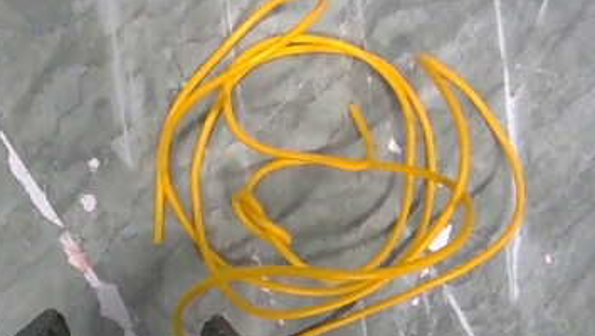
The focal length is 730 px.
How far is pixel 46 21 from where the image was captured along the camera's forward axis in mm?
158

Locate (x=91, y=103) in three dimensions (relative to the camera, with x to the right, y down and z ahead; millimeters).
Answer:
(-47, -15, 163)

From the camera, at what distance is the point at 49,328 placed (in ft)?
0.41

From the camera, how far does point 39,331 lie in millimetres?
121

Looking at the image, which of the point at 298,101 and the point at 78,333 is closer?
the point at 78,333

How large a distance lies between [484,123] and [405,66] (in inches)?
1.15

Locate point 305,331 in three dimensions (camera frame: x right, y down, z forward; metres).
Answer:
(0.002, 0.043, 0.190)

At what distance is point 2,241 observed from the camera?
6.11 inches

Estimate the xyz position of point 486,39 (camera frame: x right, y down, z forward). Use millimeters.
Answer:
(49, -34, 210)

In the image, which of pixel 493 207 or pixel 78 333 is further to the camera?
pixel 493 207

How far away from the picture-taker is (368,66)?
0.638 feet

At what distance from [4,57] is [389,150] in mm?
100

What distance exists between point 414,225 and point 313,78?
49 millimetres

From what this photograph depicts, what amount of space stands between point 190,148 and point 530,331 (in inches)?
4.60

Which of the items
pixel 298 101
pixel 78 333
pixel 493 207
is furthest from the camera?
pixel 493 207

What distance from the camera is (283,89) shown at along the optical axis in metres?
0.18

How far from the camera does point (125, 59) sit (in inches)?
6.55

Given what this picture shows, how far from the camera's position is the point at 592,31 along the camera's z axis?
8.86 inches

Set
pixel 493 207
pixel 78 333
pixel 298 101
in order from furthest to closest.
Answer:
pixel 493 207 > pixel 298 101 > pixel 78 333

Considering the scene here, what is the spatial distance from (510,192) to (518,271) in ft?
0.08

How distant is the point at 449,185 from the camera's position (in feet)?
0.68
